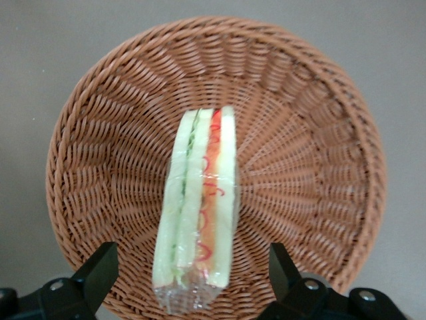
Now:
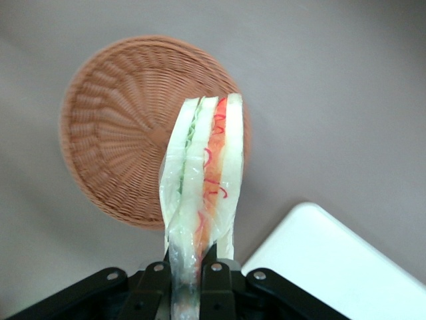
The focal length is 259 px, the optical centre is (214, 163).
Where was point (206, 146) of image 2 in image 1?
moved
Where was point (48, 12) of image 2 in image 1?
out of view
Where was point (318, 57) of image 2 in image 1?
out of view
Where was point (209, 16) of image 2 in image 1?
[330, 17]
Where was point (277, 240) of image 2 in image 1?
out of view
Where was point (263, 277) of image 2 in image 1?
on the gripper
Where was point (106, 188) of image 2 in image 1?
hidden
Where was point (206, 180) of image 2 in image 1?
moved
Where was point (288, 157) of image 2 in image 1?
[394, 249]
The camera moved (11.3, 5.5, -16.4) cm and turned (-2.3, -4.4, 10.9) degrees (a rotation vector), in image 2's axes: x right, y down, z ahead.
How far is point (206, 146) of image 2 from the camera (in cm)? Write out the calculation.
In image 1: it moved, so can't triangulate
Depth by eye ≈ 15.6 cm
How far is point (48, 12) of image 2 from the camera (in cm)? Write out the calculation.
In image 1: out of view, so can't triangulate
Depth by eye ≈ 41.8 cm
